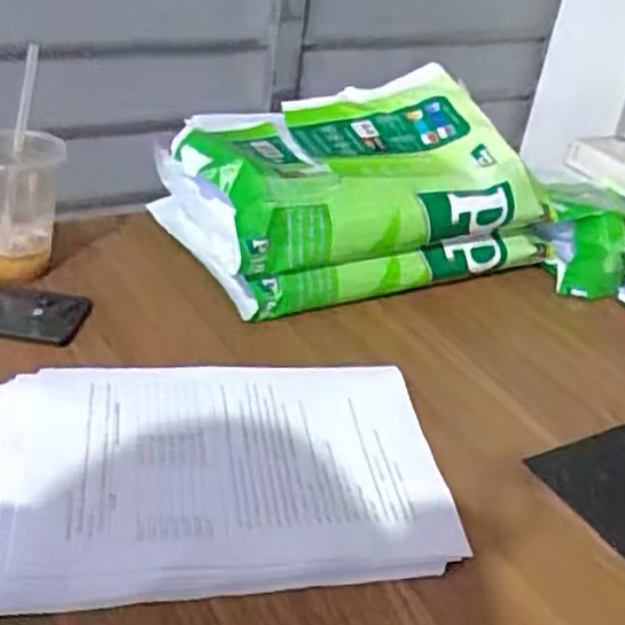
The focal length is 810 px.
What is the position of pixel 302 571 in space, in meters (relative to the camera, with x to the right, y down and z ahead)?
(-0.006, 0.163, 0.508)

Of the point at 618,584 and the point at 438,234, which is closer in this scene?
the point at 618,584

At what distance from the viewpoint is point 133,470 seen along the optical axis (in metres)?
0.557

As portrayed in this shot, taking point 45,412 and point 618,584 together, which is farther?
point 45,412

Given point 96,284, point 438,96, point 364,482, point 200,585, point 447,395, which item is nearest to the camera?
point 200,585

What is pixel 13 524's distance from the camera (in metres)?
0.504

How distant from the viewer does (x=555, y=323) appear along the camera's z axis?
32.28 inches

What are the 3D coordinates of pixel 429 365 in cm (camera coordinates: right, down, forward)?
(10.5, 4.7, 72.9)

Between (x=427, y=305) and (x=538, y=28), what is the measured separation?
131.4 cm

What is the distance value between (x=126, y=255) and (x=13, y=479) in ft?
1.071

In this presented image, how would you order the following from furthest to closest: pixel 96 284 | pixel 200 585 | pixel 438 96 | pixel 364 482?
pixel 438 96, pixel 96 284, pixel 364 482, pixel 200 585

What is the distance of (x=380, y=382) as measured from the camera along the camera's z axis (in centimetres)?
66.2

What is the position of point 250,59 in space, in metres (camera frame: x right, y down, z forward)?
(-0.109, -0.445, 1.435)

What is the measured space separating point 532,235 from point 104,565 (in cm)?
57.0

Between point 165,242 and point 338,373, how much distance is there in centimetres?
25.5

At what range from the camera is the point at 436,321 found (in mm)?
783

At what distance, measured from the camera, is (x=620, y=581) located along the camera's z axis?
0.535m

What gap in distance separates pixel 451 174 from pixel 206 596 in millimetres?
487

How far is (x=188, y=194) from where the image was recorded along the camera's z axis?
83.1 cm

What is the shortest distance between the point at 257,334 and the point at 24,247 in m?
0.231

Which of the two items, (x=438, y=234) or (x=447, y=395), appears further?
(x=438, y=234)

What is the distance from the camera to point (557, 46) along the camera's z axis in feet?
6.605

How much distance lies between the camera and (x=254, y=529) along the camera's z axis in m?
0.519
